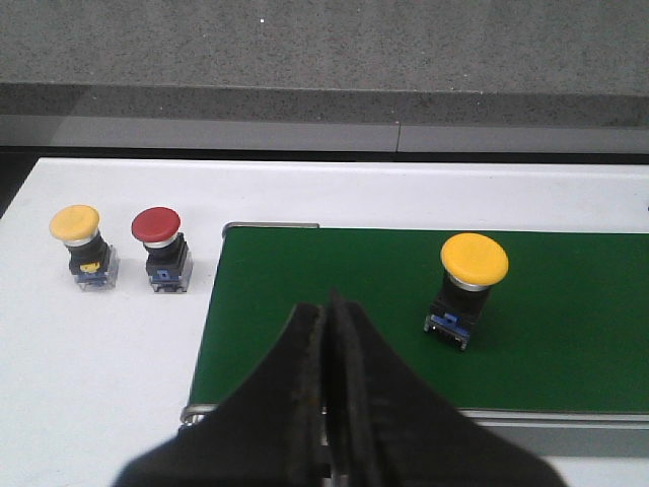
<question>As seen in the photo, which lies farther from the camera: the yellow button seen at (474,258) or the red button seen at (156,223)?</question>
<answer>The red button is further.</answer>
